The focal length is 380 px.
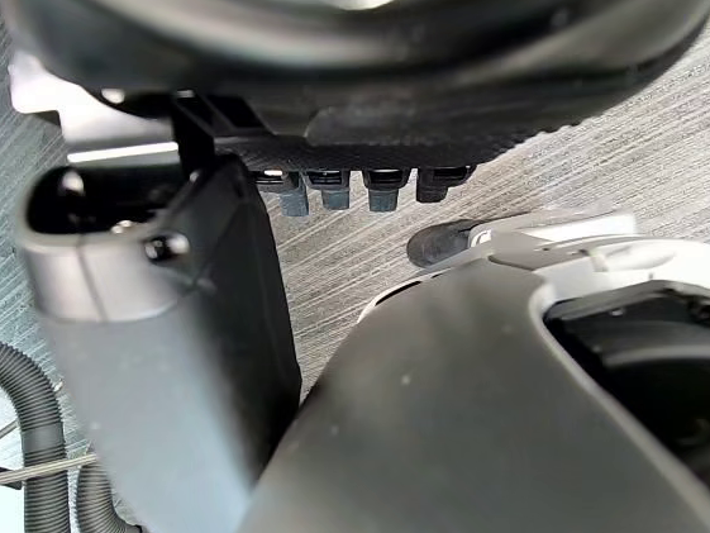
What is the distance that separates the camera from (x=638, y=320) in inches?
2.62

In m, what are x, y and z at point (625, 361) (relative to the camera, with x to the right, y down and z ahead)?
(0.043, 0.015, 0.060)

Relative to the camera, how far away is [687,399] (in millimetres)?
53

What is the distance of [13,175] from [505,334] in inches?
47.01

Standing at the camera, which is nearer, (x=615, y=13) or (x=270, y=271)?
(x=615, y=13)

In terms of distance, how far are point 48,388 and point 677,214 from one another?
2.723 feet

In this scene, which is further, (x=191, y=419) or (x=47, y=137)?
(x=47, y=137)

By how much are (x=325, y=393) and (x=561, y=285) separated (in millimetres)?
64

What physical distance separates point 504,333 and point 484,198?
56.3cm

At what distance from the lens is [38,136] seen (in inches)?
33.72

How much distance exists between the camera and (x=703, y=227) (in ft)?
1.69

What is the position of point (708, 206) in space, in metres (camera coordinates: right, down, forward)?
(0.466, -0.078, 0.511)

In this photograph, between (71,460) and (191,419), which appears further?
(71,460)

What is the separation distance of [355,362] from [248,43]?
2.24 inches

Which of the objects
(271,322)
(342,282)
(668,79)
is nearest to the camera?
(271,322)

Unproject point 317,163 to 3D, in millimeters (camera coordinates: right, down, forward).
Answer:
(-9, -25, 94)

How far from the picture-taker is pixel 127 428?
5.1 centimetres

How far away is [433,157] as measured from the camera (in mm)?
90

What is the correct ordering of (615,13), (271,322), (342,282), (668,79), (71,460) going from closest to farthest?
(615,13)
(271,322)
(71,460)
(668,79)
(342,282)

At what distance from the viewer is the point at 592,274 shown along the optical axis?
112 millimetres

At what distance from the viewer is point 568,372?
0.06m

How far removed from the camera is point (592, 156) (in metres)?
0.54
